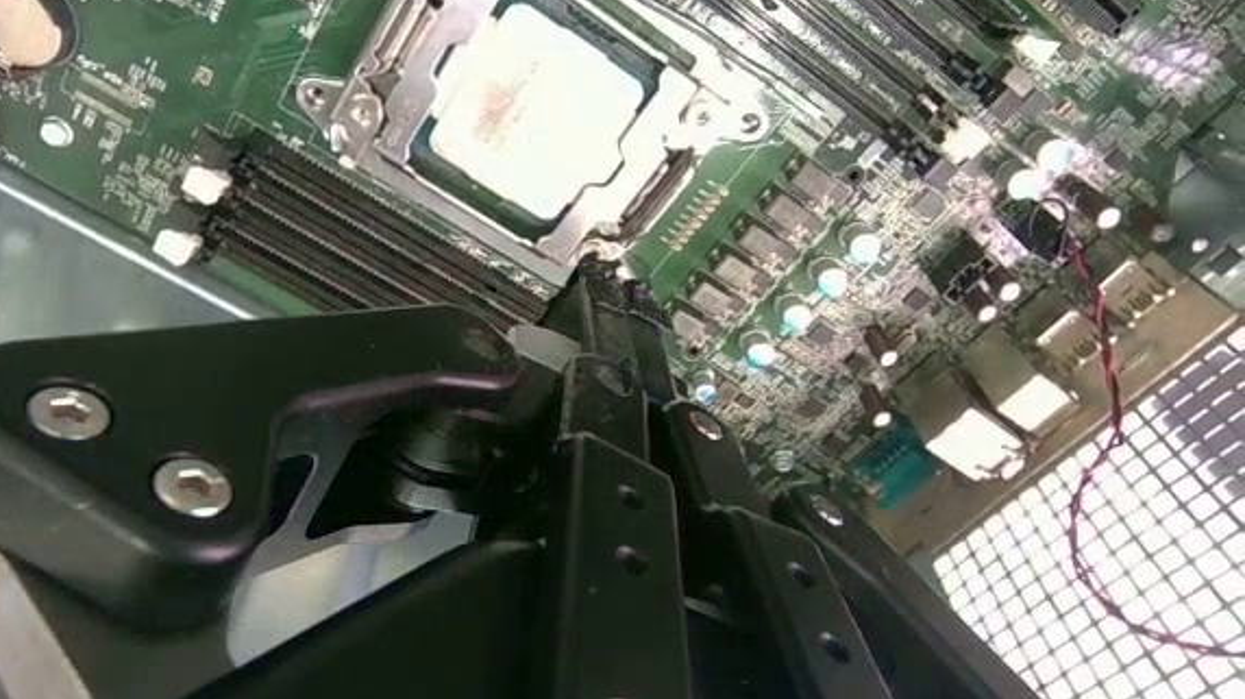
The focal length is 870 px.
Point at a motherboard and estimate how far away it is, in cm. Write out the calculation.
Position in the image: (836, 88)
Edge pixels: (31, 176), (1178, 176)
Size in the image = 1178 - 31 = 1147 px
Physical size ≈ 30.2 cm
Distance from the camera = focal length · physical size / size in the image = 870 · 30.2 / 1147 = 22.9 cm
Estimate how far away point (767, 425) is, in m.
0.270
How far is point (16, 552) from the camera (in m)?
0.067
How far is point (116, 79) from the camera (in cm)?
21.4
